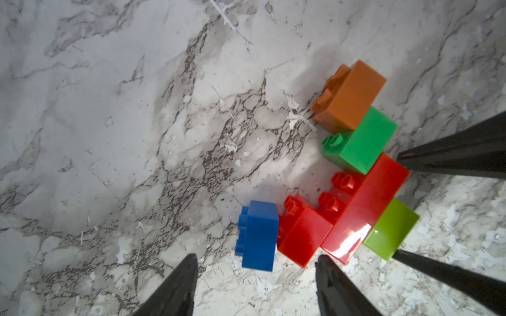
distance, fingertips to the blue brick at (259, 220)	2.0 cm
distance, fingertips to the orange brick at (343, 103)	9.4 cm
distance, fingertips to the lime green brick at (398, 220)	8.9 cm
